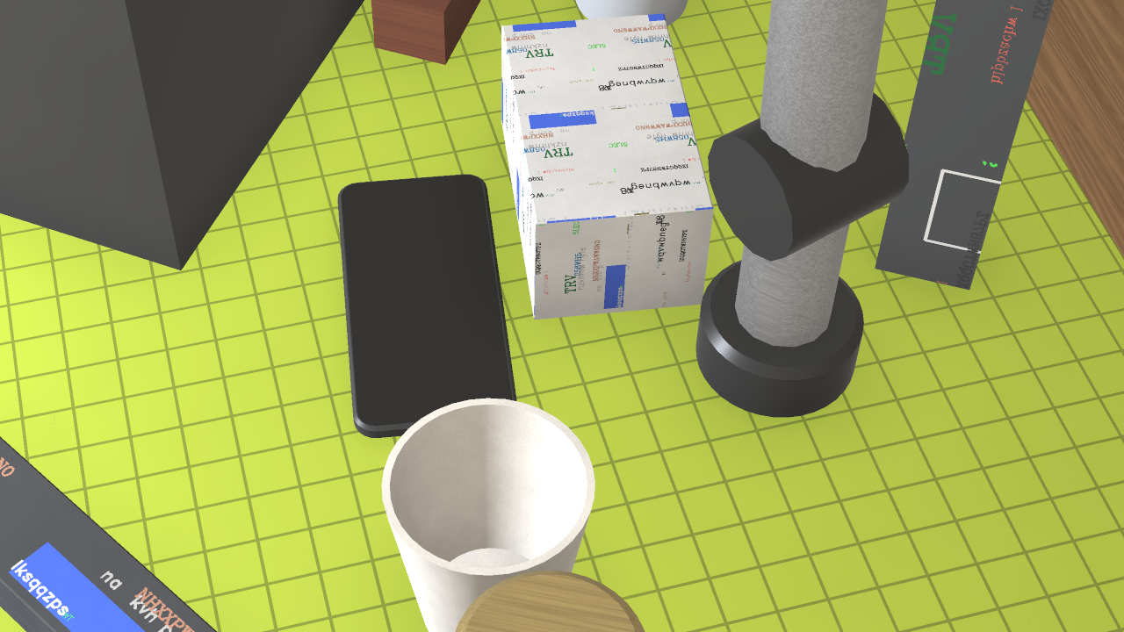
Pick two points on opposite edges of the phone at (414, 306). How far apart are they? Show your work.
Physical size ~ 7.1 cm
Endpoints: (346, 312), (502, 299)
Apparent size = sqrt((502 - 346)**2 + (312 - 299)**2) = 157 px
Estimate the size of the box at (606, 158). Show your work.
Physical size ~ 14.2 cm
Endpoints: (583, 19), (631, 309)
Apparent size = sqrt((631 - 583)**2 + (309 - 19)**2) = 294 px
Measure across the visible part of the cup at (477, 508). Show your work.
Physical size ~ 7.8 cm
Endpoints: (395, 538), (591, 468)
Apparent size = sqrt((591 - 395)**2 + (538 - 468)**2) = 208 px
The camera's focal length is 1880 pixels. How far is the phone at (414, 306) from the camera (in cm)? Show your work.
Distance from the camera = focal length * physical size / apparent size = 1880 * 7.1 / 157 = 85.0 cm
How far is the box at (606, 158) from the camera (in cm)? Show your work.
Distance from the camera = focal length * physical size / apparent size = 1880 * 14.2 / 294 = 90.8 cm
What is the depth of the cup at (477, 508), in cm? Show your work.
Distance from the camera = focal length * physical size / apparent size = 1880 * 7.8 / 208 = 70.5 cm
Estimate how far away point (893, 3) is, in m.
1.007
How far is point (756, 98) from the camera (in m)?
0.959
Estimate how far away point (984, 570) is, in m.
0.783
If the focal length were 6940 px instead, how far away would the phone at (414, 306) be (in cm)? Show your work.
Distance from the camera = focal length * physical size / apparent size = 6940 * 7.1 / 157 = 313.8 cm
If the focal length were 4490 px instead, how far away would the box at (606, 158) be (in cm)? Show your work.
Distance from the camera = focal length * physical size / apparent size = 4490 * 14.2 / 294 = 216.9 cm
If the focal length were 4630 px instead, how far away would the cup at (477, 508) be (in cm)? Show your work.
Distance from the camera = focal length * physical size / apparent size = 4630 * 7.8 / 208 = 173.6 cm
